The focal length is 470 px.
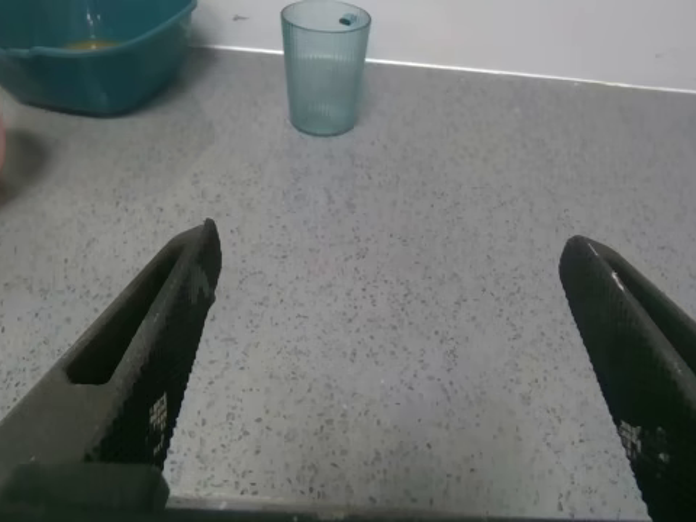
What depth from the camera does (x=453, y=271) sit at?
1.197 feet

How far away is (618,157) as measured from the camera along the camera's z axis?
0.502 m

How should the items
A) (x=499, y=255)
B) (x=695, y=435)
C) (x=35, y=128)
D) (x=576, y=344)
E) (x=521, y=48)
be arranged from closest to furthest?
(x=695, y=435), (x=576, y=344), (x=499, y=255), (x=35, y=128), (x=521, y=48)

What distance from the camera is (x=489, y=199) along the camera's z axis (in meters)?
0.433

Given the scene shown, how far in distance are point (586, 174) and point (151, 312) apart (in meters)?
0.484

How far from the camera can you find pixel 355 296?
34.2cm

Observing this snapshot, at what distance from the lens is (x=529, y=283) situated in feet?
1.184

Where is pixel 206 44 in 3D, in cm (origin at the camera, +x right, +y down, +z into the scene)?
(-18.9, -29.0, 63.0)

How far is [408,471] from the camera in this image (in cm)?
25.5

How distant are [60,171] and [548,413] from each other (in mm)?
442

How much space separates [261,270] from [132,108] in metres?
0.276

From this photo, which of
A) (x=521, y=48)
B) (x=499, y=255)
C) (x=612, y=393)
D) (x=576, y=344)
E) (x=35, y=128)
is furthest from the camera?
(x=521, y=48)

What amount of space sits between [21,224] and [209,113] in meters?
0.219

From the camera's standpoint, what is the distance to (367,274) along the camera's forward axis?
357 millimetres

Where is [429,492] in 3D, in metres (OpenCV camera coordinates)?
(0.044, 0.123, 0.248)

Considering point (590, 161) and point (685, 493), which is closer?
point (685, 493)

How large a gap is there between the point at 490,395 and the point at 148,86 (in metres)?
0.445

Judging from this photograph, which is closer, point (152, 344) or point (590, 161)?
point (152, 344)

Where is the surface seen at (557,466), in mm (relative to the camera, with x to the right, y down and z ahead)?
(118, 116, 261)

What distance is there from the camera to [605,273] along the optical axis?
0.334 feet

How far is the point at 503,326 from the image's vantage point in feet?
1.080

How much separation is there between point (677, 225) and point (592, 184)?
3.24 inches
